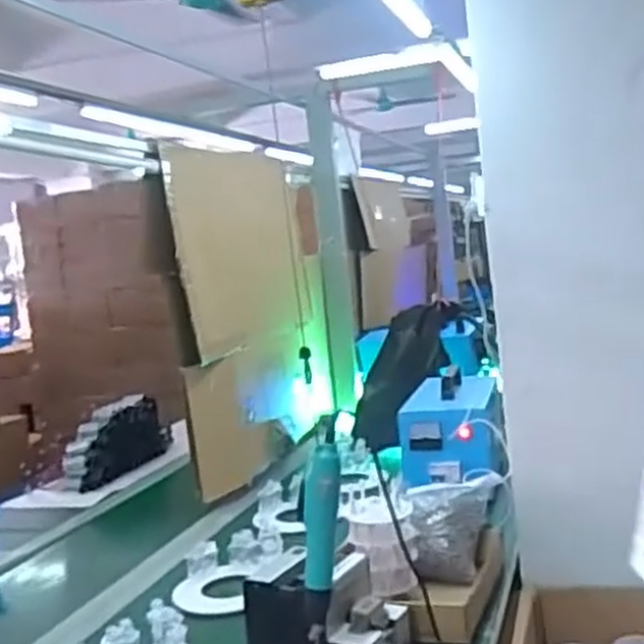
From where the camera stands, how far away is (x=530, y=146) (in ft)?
4.77

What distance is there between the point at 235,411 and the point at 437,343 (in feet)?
2.94

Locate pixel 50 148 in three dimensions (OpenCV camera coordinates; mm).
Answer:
(-782, -502, 2319)

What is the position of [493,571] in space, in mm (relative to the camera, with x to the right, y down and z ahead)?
(293, 424, 1367)

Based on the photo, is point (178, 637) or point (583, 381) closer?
point (178, 637)

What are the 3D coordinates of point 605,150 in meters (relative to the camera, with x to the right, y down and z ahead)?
(0.525, -0.318, 1.439)

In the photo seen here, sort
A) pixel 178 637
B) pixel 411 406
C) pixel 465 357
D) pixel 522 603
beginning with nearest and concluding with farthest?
pixel 178 637 < pixel 522 603 < pixel 411 406 < pixel 465 357

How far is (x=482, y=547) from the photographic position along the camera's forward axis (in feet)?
4.70

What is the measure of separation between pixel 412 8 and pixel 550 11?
613 mm

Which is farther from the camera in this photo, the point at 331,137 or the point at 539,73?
the point at 331,137

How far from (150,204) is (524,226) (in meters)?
0.85

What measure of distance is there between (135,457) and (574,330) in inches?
59.48

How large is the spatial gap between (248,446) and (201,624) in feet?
2.38

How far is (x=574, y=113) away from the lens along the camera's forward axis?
1432mm

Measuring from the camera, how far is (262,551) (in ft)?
4.87

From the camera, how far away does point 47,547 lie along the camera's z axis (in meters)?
1.97

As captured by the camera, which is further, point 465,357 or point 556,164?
point 465,357

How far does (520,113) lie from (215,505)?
1.19 meters

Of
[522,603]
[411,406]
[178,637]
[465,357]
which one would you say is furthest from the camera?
[465,357]

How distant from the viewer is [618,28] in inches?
54.05

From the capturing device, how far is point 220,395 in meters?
1.95

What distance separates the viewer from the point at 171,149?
180.9cm

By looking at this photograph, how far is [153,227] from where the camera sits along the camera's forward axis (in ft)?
6.00
